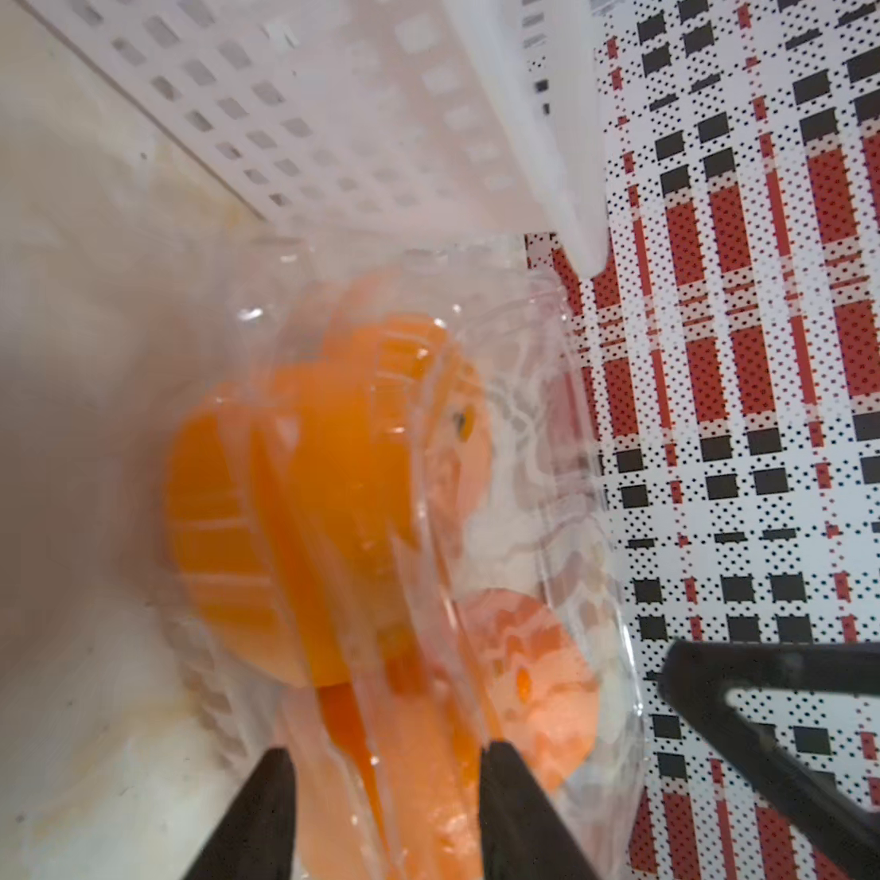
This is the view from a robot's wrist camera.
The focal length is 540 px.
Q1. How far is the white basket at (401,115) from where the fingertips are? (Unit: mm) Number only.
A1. 129

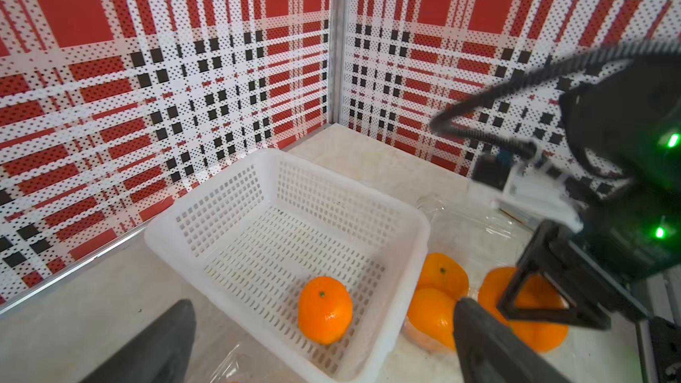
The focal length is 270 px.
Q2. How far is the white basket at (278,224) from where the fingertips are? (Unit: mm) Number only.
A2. 434

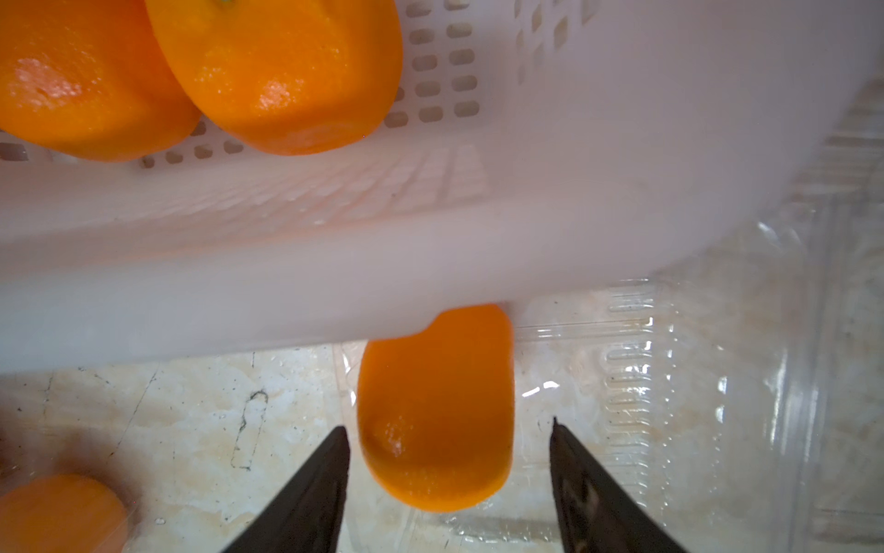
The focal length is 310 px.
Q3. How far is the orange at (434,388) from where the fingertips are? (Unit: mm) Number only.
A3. 19

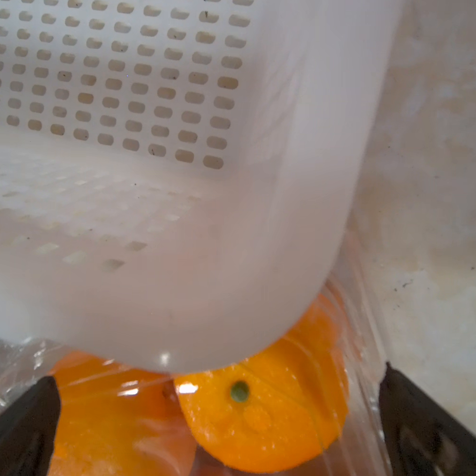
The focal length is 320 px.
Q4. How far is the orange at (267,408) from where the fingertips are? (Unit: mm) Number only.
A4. 34

